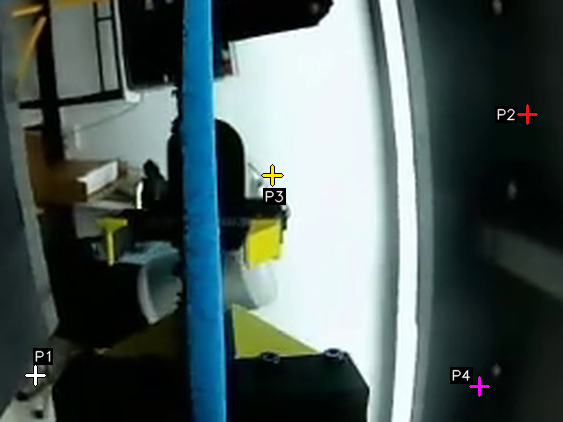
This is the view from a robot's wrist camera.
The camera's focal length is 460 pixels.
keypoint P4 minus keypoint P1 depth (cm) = 131
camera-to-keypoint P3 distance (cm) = 322
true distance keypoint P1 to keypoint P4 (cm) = 338
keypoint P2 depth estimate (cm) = 284
